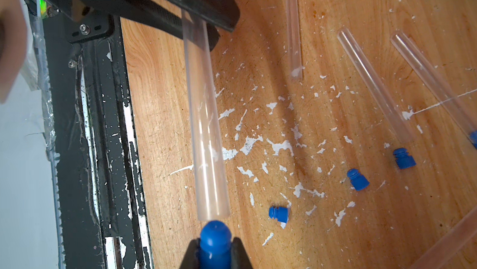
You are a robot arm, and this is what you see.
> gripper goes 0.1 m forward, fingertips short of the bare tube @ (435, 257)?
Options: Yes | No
No
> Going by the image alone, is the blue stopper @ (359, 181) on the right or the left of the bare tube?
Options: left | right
left
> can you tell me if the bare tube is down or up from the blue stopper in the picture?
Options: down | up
down
